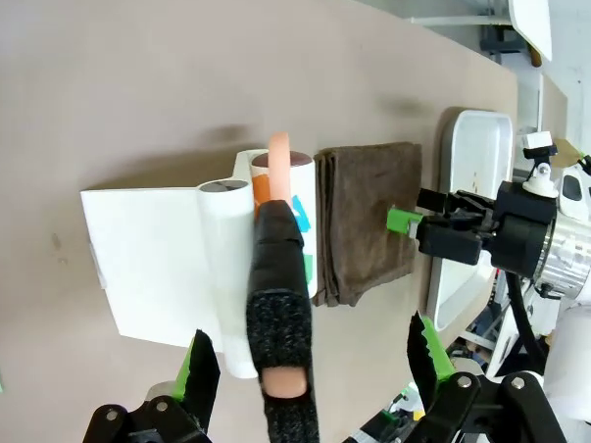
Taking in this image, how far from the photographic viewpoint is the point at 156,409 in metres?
0.089

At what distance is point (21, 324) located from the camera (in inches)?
6.62

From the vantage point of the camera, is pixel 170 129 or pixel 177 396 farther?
pixel 170 129

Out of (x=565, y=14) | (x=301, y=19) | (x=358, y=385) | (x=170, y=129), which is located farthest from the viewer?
(x=565, y=14)

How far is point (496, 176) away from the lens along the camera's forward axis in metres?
0.653

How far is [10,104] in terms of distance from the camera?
0.143 metres

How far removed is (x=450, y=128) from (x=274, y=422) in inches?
17.51

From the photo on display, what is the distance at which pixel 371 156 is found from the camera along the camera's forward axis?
13.47 inches

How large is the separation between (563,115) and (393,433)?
8.069ft

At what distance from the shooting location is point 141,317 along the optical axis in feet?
0.672

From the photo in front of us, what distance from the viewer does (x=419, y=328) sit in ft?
0.415

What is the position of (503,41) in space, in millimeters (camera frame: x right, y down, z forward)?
(2090, -1867, 2848)

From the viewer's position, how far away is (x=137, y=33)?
0.183 m

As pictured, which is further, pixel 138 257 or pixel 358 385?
pixel 358 385

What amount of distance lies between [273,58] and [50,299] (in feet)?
0.761

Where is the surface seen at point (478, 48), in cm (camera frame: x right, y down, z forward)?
(172.6, -167.5, 278.8)

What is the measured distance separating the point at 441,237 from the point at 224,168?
0.189 meters

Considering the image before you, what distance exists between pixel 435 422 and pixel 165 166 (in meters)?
0.207

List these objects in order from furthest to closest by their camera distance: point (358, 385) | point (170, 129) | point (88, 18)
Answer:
point (358, 385) → point (170, 129) → point (88, 18)

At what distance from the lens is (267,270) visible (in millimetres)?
107

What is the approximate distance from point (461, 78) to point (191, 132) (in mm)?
432

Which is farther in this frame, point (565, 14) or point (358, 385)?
point (565, 14)

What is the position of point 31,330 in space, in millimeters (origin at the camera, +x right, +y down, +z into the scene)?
(-169, 66, 174)
